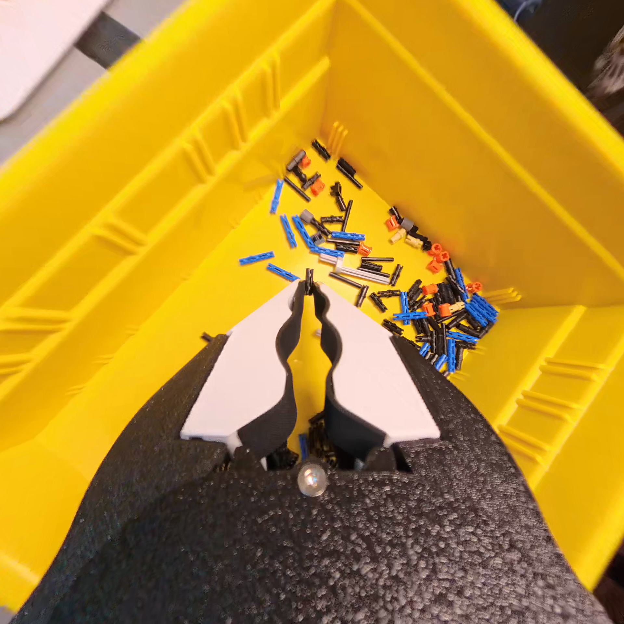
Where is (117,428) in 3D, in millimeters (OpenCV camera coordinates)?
(-119, 71, 160)

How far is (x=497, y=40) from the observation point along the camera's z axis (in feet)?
0.299

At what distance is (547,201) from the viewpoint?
12.0 centimetres

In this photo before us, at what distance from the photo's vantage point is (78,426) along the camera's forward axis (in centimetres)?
15.8

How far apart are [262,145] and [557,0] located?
15.8 cm

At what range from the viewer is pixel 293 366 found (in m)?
0.174

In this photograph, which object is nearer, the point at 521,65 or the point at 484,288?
the point at 521,65

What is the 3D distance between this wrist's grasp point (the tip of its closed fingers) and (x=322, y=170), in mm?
91

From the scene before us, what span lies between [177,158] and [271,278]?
85 millimetres

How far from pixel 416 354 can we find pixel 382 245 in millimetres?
116

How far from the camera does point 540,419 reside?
12.7cm

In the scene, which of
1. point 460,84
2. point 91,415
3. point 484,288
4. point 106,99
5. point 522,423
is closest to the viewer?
point 106,99

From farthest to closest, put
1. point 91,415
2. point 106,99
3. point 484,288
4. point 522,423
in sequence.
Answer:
point 484,288 > point 91,415 > point 522,423 > point 106,99

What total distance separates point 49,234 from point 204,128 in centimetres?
6.7

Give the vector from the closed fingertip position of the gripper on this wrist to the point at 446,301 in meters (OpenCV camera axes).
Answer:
(0.096, 0.007, 0.034)

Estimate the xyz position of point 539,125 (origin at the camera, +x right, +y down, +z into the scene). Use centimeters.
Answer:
(8.8, -7.2, 10.1)

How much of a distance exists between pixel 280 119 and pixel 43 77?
0.541 ft

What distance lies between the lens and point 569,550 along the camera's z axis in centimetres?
9.2

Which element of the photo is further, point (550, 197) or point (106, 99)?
point (550, 197)

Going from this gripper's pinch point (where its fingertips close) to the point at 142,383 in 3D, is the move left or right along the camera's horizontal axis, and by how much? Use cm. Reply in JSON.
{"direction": "left", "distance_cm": 10.6}

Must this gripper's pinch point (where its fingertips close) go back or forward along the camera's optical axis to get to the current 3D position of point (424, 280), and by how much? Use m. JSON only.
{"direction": "forward", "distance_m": 0.037}

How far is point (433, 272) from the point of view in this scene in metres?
0.191

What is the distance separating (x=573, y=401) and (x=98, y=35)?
0.345m

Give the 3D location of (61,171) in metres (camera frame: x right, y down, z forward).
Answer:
(-0.073, -0.041, 0.076)

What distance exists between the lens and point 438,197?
15.6 cm

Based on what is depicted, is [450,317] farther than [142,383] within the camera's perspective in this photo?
Yes

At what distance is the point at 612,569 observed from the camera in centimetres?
17.1
